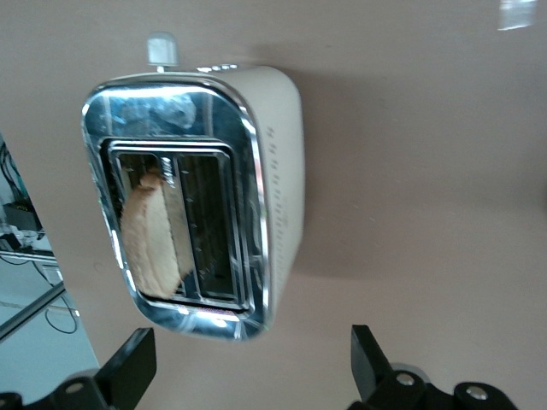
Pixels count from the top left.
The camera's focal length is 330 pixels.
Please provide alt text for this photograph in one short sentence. A toaster with a slice of bread in one slot stands on a plain surface.
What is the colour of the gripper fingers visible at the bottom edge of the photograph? Black
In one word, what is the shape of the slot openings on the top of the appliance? Rectangular
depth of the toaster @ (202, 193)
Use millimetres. The depth is 279mm.
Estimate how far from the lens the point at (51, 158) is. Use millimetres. Depth: 512mm.
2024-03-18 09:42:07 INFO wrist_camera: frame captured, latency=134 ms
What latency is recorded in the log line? 134 ms
